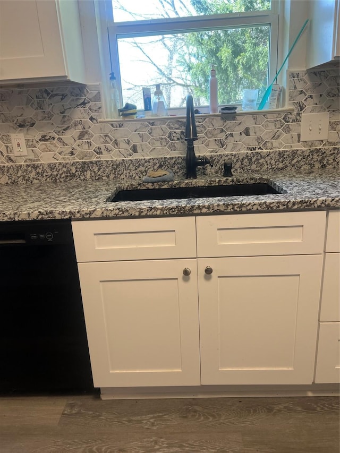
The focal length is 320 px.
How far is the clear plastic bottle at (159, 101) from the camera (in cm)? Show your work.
Edges: (159, 83), (159, 115)
True span ≈ 17.1 cm
Apparent span = 115 − 83 = 32 px
Depth = focal length × true span ÷ apparent span = 320 × 17.1 ÷ 32 = 171.0 cm
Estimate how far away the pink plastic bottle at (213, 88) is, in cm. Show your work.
Edges: (212, 68), (213, 113)
True span ≈ 24.2 cm
Apparent span = √((213 − 212)² + (113 − 68)²) = 45 px
Depth = focal length × true span ÷ apparent span = 320 × 24.2 ÷ 45 = 172.1 cm
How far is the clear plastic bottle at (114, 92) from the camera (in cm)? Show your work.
Edges: (113, 72), (114, 118)
True span ≈ 25.4 cm
Apparent span = √((114 − 113)² + (118 − 72)²) = 46 px
Depth = focal length × true span ÷ apparent span = 320 × 25.4 ÷ 46 = 176.7 cm
